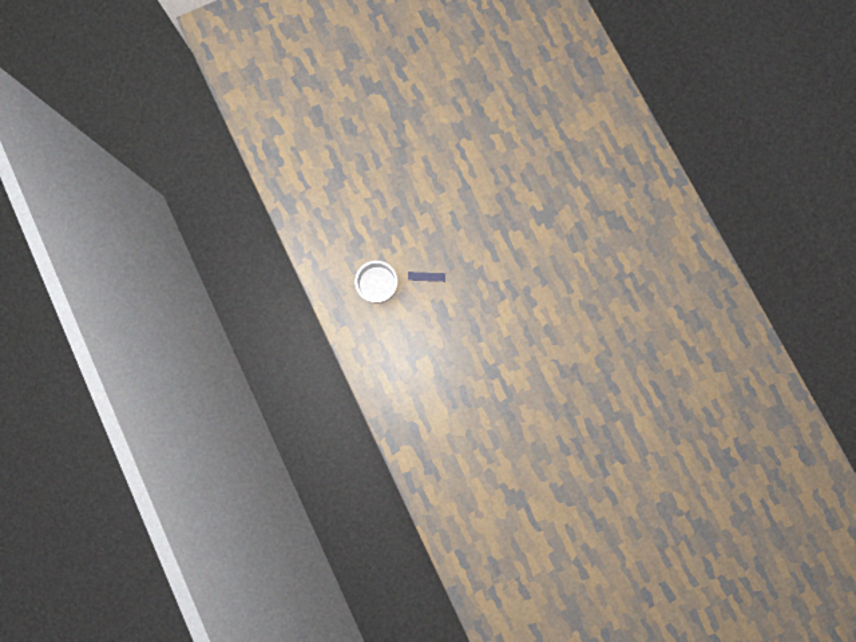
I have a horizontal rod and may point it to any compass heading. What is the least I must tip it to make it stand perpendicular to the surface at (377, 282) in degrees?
about 90 degrees

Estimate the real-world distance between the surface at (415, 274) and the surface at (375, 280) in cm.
about 7.0 cm

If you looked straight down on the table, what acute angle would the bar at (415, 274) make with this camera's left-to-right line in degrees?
about 2 degrees

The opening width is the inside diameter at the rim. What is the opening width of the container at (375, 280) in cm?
about 6.4 cm

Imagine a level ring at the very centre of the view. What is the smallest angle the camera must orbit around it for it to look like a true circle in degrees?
about 7 degrees

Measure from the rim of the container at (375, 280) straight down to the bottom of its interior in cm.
about 2.8 cm

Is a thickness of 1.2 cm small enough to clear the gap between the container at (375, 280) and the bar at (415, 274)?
yes

